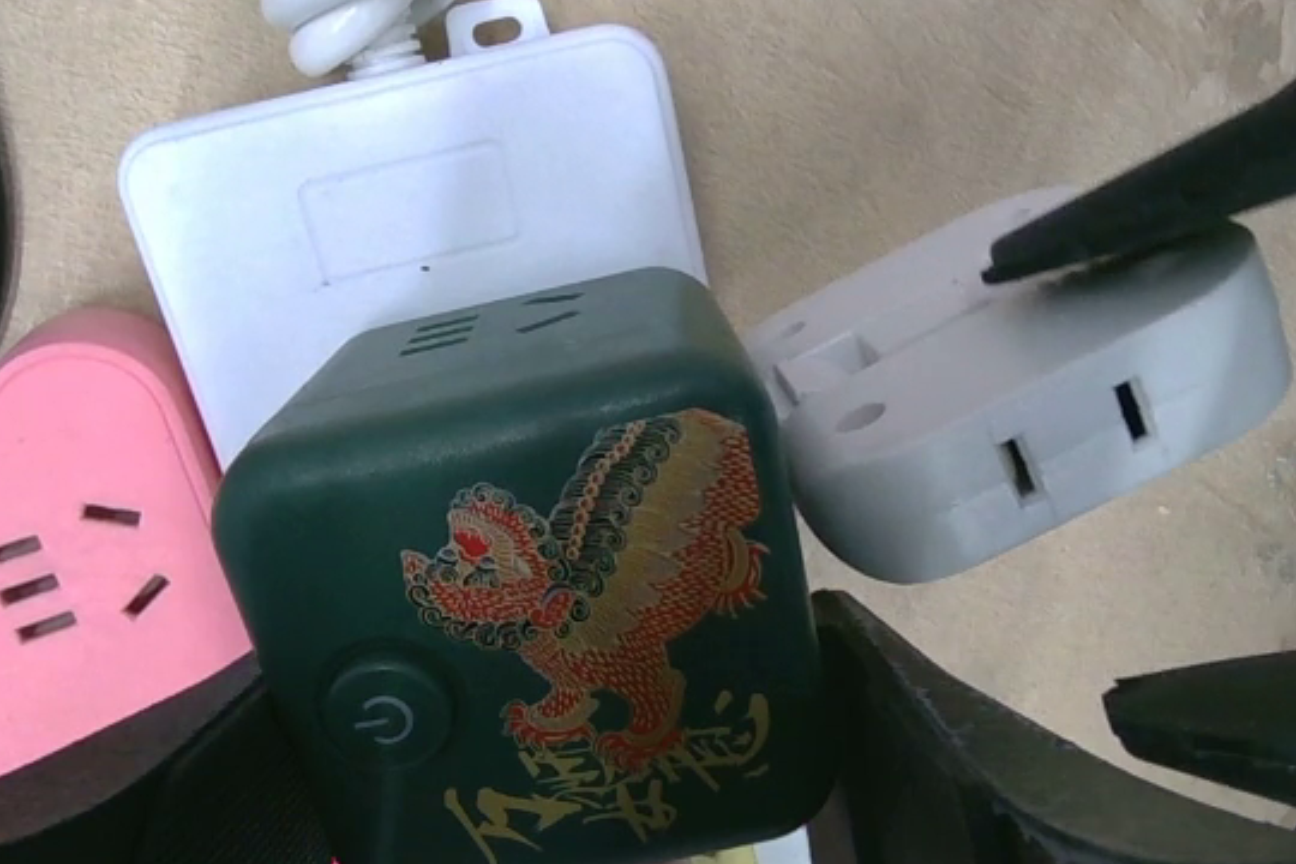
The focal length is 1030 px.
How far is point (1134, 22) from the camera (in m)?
0.186
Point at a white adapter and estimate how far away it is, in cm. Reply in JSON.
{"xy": [982, 404], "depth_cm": 10.5}
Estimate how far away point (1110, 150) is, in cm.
19.3
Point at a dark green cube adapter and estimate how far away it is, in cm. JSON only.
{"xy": [510, 548], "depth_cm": 10.0}
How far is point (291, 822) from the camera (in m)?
0.094
